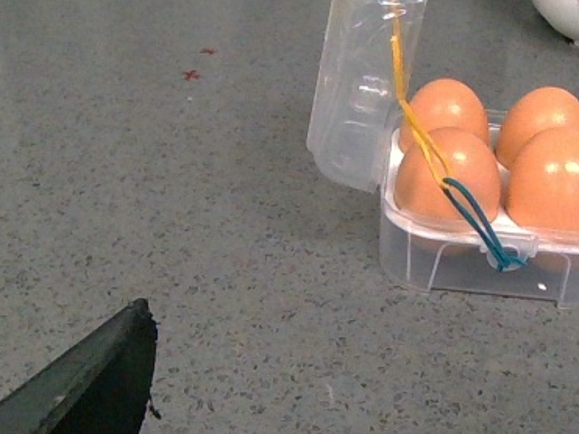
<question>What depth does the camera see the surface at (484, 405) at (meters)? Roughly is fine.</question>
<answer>Around 0.21 meters.</answer>
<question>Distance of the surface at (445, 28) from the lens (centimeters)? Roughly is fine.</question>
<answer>It's 54 centimeters away.</answer>
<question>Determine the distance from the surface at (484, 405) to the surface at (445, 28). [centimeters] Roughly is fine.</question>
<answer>Close to 41 centimeters.</answer>
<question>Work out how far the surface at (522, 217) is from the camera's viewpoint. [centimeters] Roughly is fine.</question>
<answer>I'd say 23 centimeters.</answer>
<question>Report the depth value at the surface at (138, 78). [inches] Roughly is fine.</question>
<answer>Approximately 17 inches.</answer>
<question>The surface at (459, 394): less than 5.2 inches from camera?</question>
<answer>No</answer>
